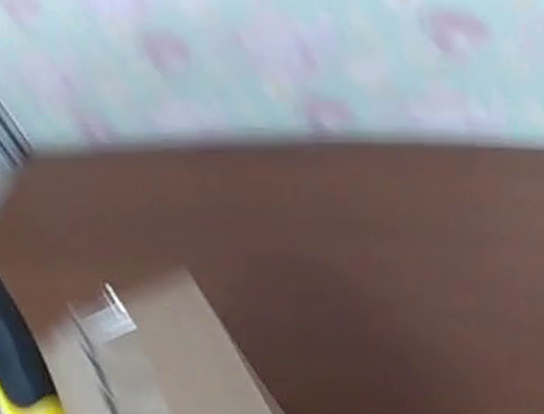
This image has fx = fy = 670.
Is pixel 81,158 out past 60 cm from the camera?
yes
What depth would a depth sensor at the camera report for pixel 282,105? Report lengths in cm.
74.2
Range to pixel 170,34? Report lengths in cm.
71.3
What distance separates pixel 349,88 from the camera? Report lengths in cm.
69.3
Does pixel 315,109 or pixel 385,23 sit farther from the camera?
pixel 315,109
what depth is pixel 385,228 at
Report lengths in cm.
58.5
